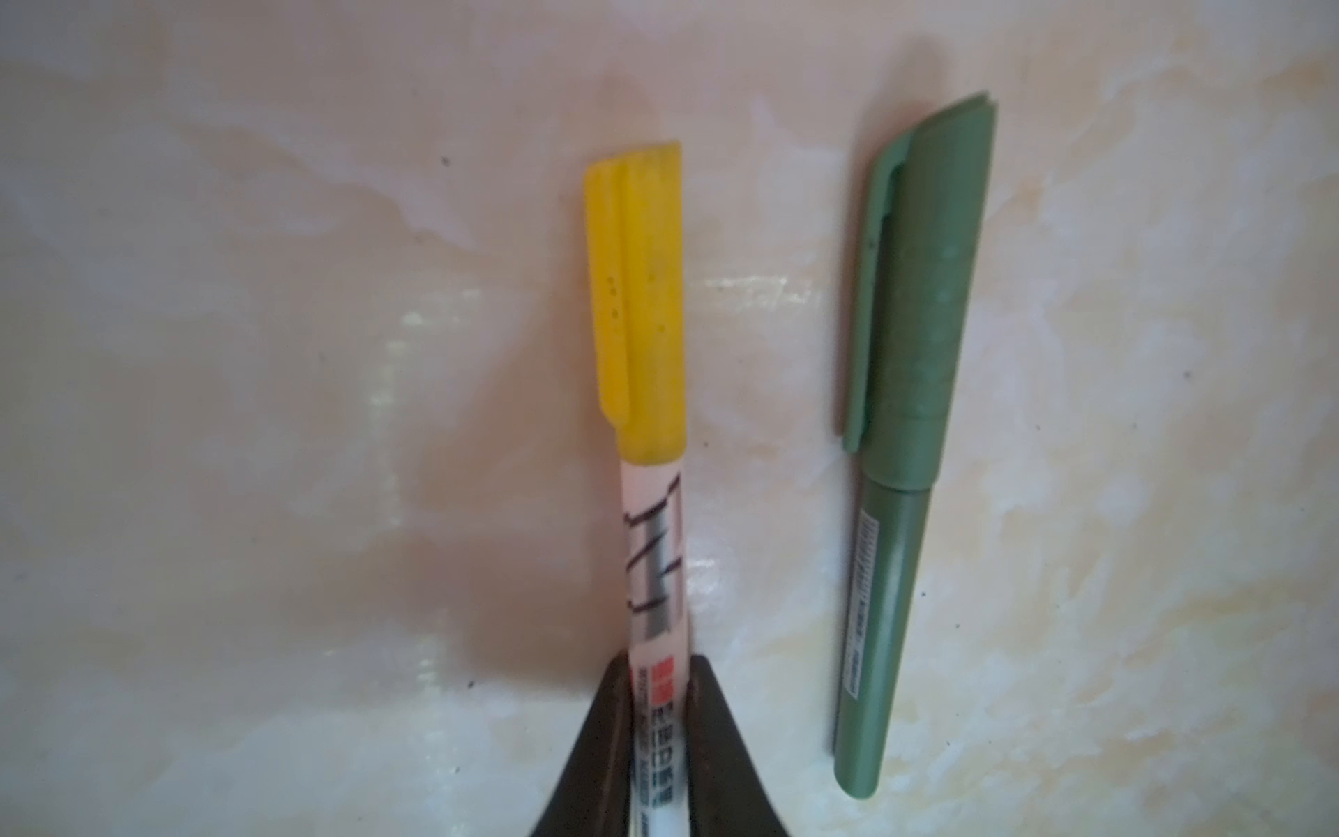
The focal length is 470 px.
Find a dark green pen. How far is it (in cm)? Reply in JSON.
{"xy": [932, 172], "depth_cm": 6.9}
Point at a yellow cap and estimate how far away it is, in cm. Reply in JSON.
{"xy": [653, 379], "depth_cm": 6.8}
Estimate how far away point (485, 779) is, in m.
0.097
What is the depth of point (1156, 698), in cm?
14.6
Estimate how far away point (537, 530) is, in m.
0.083
